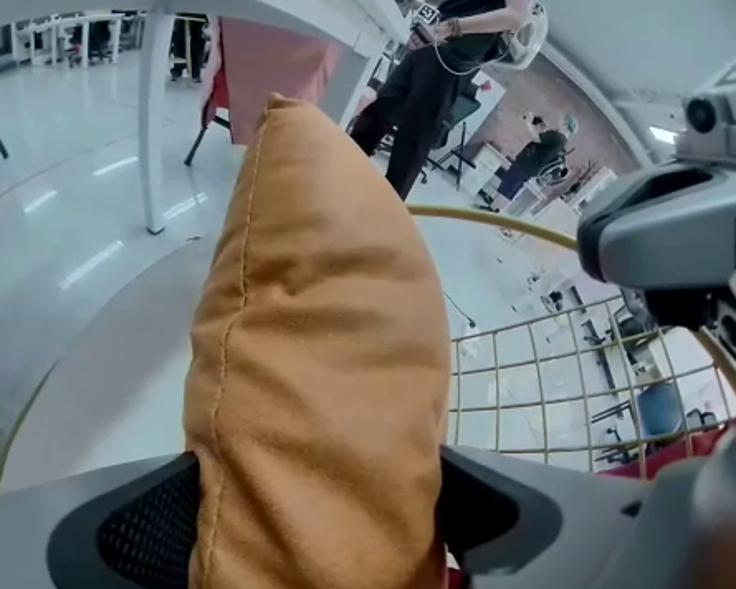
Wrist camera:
Input: So how much further back is the point at (171, 212) than the point at (364, 315), then? Reply in plain English.
Output: by 68.8 cm
Input: Where along the depth axis is the point at (495, 265), counting from the camera? Reply in plain English.
Output: Roughly 226.4 cm from the viewpoint.
Input: Tell me: the point at (344, 103) or the point at (214, 184), which is nearer the camera? Reply in plain English.
Output: That's the point at (344, 103).
Input: Estimate the camera's range to the point at (106, 293). Reply in plain English.
Output: Depth: 47.5 cm.
Input: From the point at (230, 179), how far is the point at (214, 184)? Reply in plain English.
Output: About 10.7 cm.
Input: For the log: distance between the point at (171, 212) and the point at (495, 265)? Reply in plain English.
Output: Roughly 242.3 cm.
Input: What's the as-the-crow-flies distance from the point at (106, 293) to the point at (344, 103)? Reply in plain English.
Output: About 76.7 cm apart.
